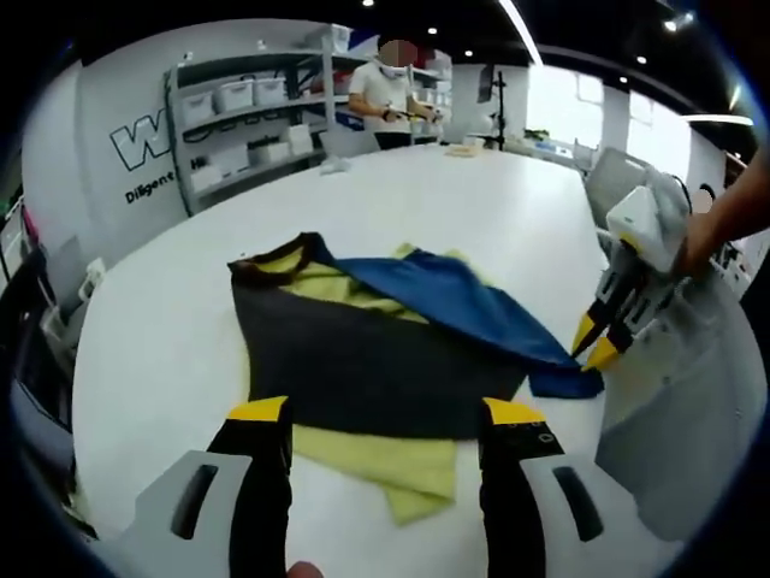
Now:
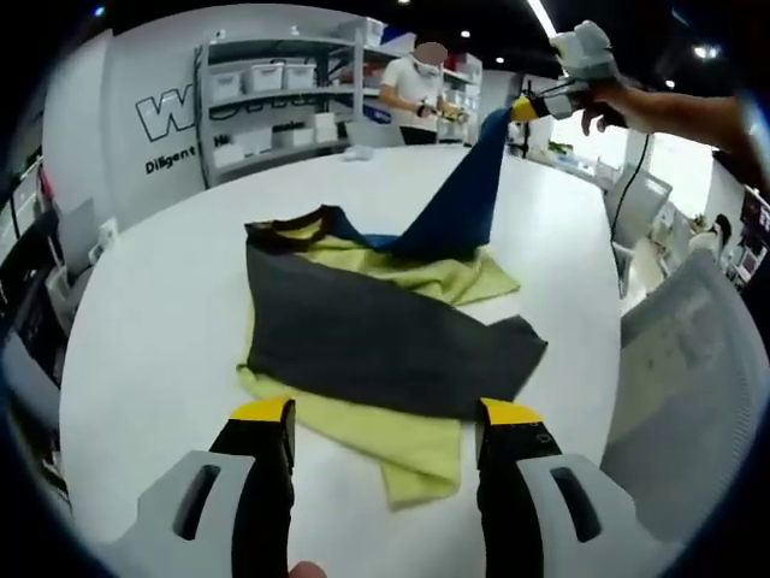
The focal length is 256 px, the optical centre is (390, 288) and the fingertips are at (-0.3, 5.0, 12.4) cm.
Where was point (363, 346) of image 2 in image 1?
[356, 377]
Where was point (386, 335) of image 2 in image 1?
[377, 364]
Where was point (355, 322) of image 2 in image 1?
[345, 353]
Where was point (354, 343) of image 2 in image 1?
[346, 375]
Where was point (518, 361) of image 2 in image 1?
[508, 373]
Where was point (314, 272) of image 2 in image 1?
[300, 306]
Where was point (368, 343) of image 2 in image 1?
[360, 374]
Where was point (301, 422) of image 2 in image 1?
[304, 454]
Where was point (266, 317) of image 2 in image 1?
[260, 356]
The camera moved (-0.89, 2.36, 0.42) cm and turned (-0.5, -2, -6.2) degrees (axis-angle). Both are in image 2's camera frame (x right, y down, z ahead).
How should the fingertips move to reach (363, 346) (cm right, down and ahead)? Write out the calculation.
In image 1: (356, 377)
Lens distortion: too large to triangulate
Depth by eye ≈ 21.2 cm
Right of the camera = (x - centre x) · depth / focal length = (363 - 390) · 21.2 / 256 = -2.2 cm
Down from the camera = (y - centre y) · depth / focal length = (346 - 288) · 21.2 / 256 = 4.8 cm
From the fingertips = (right, down, depth) - fingertips = (-2.2, 4.8, 21.2) - (-0.3, 5.0, 12.4) = (-1.9, -0.2, 8.8) cm
Between the fingers? no
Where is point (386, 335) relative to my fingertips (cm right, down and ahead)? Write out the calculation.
In image 1: (377, 364)
Lens distortion: too large to triangulate
Depth by eye ≈ 21.9 cm
Right of the camera = (x - centre x) · depth / focal length = (386 - 390) · 21.9 / 256 = -0.3 cm
Down from the camera = (y - centre y) · depth / focal length = (335 - 288) · 21.9 / 256 = 4.0 cm
From the fingertips = (right, down, depth) - fingertips = (-0.3, 4.0, 21.9) - (-0.3, 5.0, 12.4) = (0.0, -1.0, 9.5) cm
Between the fingers? no
